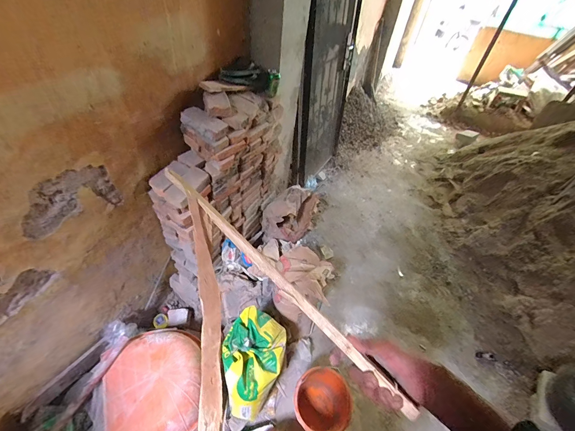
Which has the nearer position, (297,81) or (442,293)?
(297,81)

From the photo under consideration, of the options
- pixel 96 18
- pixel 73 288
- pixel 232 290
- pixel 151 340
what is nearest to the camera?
pixel 96 18

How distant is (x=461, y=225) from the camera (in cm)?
209.8

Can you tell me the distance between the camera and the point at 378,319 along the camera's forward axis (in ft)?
5.148

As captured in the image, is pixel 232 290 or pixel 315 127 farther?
pixel 315 127

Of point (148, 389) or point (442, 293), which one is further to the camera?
point (442, 293)

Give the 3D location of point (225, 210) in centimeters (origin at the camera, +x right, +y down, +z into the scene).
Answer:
(-29.5, -2.4, 132.4)

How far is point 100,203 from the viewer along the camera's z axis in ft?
3.096

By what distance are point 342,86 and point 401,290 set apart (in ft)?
5.301

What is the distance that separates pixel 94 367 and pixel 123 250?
0.469 metres

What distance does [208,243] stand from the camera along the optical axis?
0.531 metres

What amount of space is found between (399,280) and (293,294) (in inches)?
59.98

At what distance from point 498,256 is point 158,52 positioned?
212.9 centimetres

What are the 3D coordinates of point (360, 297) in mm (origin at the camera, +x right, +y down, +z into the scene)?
(435, 485, 1663)

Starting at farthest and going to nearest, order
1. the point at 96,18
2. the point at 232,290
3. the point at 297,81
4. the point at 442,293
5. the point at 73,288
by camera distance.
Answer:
the point at 442,293 → the point at 297,81 → the point at 232,290 → the point at 73,288 → the point at 96,18

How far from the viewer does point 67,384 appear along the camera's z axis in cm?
105.5

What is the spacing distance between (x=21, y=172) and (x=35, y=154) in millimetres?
55

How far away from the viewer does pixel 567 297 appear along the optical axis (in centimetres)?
145.7

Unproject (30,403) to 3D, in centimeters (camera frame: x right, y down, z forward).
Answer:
(-88.7, 64.8, 96.9)

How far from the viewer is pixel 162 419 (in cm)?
96.0

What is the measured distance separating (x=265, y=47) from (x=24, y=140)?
996mm

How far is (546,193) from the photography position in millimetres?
1785

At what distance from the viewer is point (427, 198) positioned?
2393 mm
